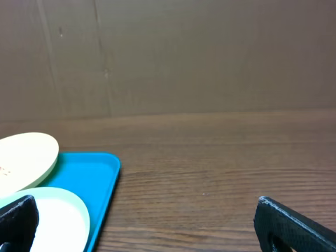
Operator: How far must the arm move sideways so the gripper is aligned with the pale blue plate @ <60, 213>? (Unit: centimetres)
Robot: Roughly 12.4 centimetres left for the pale blue plate @ <60, 213>.
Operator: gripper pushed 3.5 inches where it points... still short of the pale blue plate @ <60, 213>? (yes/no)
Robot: yes
